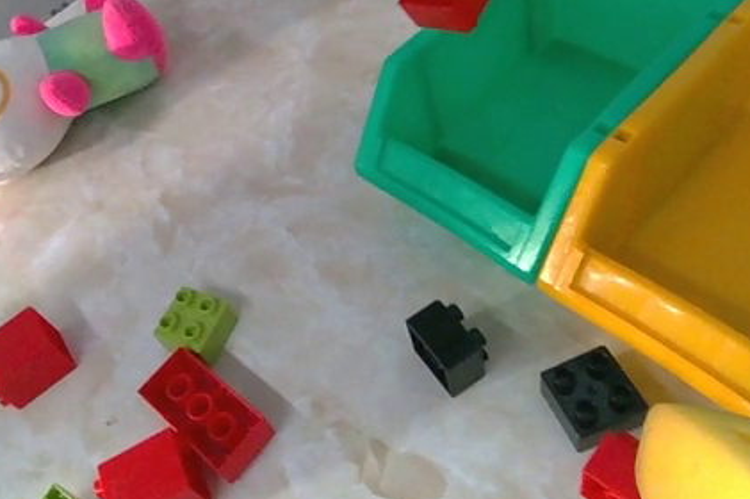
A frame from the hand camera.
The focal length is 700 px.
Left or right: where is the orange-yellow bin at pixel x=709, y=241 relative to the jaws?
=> right
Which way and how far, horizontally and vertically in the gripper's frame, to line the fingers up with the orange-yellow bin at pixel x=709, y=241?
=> 0.202 m to the right / 0.102 m down
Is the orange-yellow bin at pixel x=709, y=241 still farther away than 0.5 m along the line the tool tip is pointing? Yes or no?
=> no
